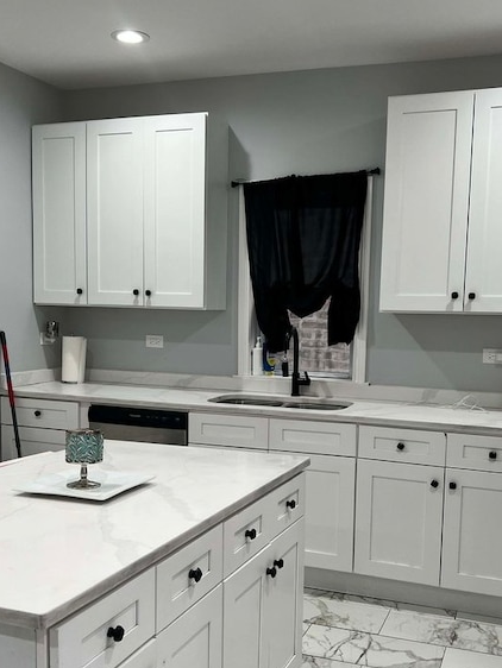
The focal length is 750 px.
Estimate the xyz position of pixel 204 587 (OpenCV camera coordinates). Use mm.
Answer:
(-123, 662, 1921)

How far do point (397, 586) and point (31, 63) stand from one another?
353 centimetres

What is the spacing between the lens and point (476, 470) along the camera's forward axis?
138 inches

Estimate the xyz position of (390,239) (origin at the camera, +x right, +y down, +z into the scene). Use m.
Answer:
(0.73, -0.49, 3.94)

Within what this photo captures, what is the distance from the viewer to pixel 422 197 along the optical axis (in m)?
3.89

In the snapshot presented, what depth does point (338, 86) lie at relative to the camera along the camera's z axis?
4360 mm

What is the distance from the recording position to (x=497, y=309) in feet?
12.4

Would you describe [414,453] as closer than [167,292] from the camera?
Yes

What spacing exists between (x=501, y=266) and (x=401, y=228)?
0.54 metres

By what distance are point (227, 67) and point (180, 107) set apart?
445 mm

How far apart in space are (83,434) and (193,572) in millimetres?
512

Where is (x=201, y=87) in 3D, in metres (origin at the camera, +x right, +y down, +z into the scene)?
(-0.30, -1.48, 4.65)

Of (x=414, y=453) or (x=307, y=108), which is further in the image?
(x=307, y=108)

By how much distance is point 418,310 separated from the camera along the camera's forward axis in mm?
3936

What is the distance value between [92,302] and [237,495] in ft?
8.93

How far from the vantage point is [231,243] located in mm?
4613

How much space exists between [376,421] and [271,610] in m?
1.44

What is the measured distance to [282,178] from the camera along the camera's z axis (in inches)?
176

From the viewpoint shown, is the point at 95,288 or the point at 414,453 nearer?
the point at 414,453

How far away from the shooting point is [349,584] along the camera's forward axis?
384cm

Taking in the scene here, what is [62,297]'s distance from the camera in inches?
184
